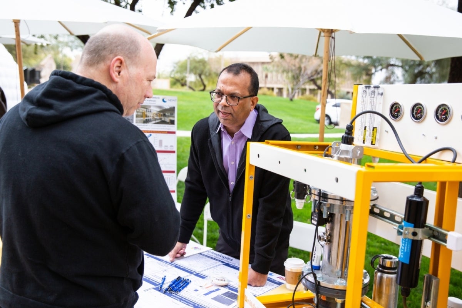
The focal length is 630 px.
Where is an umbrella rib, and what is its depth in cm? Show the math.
Position in the image: (233, 38)
Edge pixels: (215, 51), (251, 27)
Apparent size = sqrt((251 - 215)^2 + (51 - 27)^2) = 43 px
Actual size: about 24.6 cm
Distance = focal length * actual size / apparent size = 630 * 24.6 / 43 = 360.4 cm
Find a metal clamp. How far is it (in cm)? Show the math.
Position in the image: (415, 233)
Edge pixels: (397, 231), (432, 234)
Apparent size = sqrt((432 - 397)^2 + (234 - 231)^2) = 35 px
Actual size: about 9.4 cm
Distance = focal length * actual size / apparent size = 630 * 9.4 / 35 = 169.2 cm
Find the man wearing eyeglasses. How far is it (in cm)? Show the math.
Position in the image: (230, 176)
Edge pixels: (226, 67), (248, 283)
Apparent size = sqrt((248 - 226)^2 + (283 - 67)^2) = 217 px
Actual size: about 89.2 cm
Distance = focal length * actual size / apparent size = 630 * 89.2 / 217 = 259.0 cm
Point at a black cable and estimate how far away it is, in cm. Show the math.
Position in the image: (399, 140)
Edge pixels: (357, 114), (453, 162)
Apparent size = sqrt((453 - 357)^2 + (162 - 114)^2) = 107 px
Actual size: about 31.0 cm
Distance = focal length * actual size / apparent size = 630 * 31.0 / 107 = 182.5 cm
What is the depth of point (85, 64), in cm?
179.3
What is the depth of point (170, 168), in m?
3.985
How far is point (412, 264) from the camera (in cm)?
170.2
